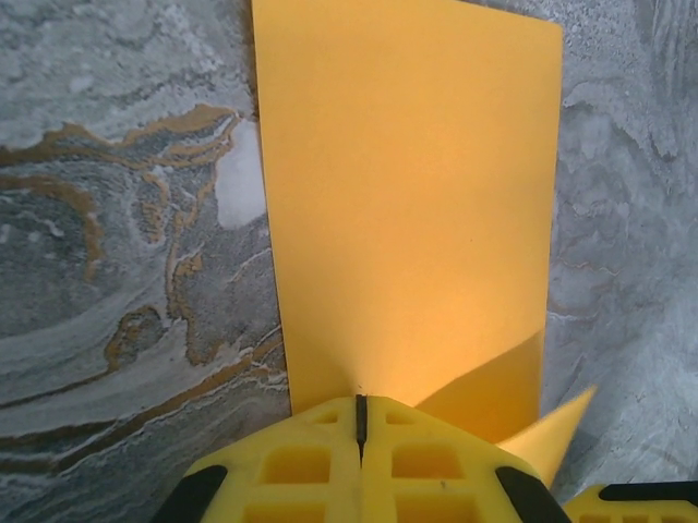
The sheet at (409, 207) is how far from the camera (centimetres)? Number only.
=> 9.8
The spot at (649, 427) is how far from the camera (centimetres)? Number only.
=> 24.0
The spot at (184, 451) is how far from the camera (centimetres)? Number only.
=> 7.3
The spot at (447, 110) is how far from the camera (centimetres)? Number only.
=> 10.2
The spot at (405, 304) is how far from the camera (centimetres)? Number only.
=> 10.1
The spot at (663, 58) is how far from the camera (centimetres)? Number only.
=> 18.6
